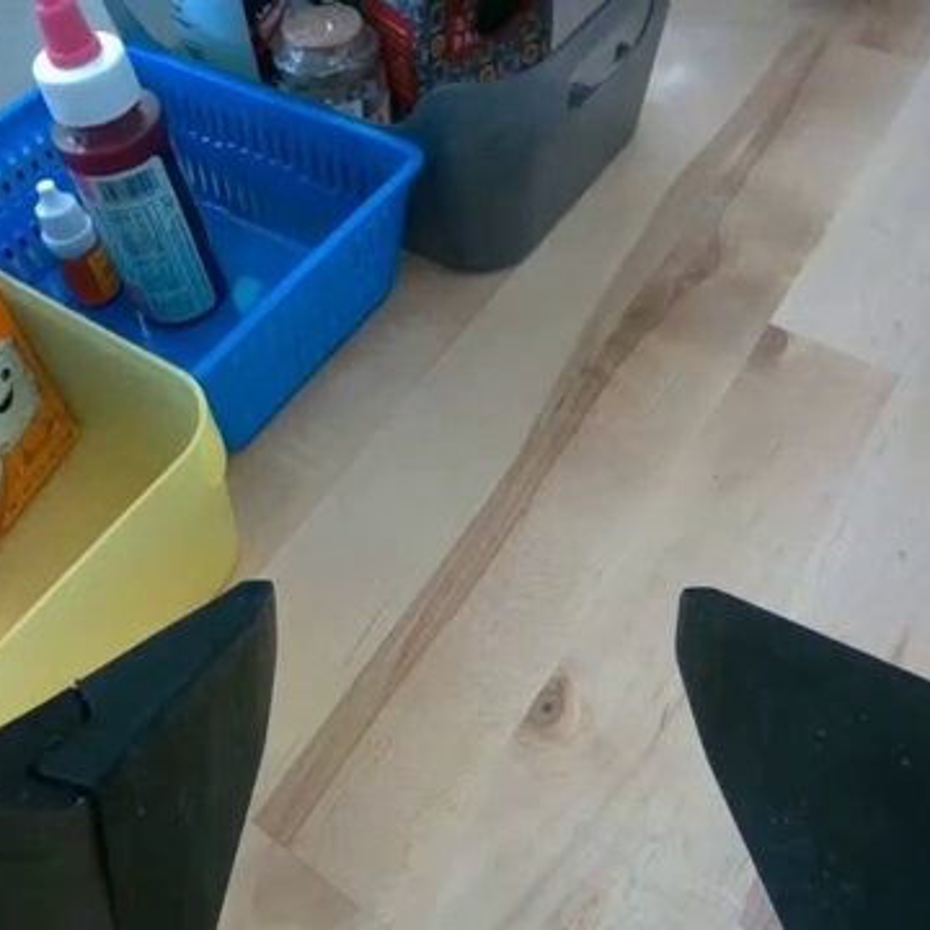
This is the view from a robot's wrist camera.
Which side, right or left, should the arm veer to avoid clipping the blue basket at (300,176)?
right
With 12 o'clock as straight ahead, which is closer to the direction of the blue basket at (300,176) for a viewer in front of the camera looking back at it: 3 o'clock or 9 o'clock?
3 o'clock
